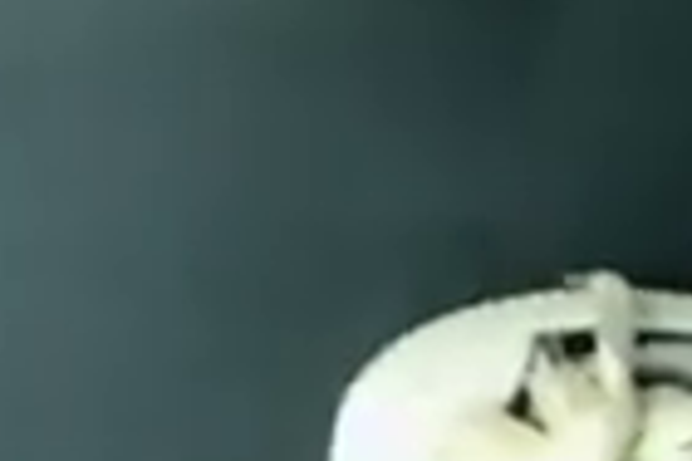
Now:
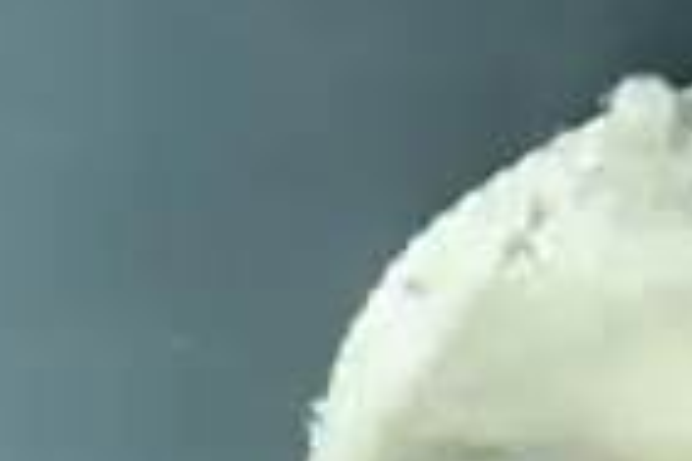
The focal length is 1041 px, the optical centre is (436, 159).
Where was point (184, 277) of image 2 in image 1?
[213, 292]
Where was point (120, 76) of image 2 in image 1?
[209, 135]
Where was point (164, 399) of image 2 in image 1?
[163, 373]
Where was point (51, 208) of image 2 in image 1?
[111, 207]
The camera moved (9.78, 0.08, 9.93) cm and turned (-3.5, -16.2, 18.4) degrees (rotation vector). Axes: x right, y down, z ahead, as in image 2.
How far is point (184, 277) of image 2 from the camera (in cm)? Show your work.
Match in image 1: (213, 292)
Lens distortion: too large to triangulate
Estimated depth ≈ 24.6 cm
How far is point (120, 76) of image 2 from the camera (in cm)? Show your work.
Match in image 1: (209, 135)
Lens distortion: too large to triangulate
Estimated depth ≈ 25.0 cm
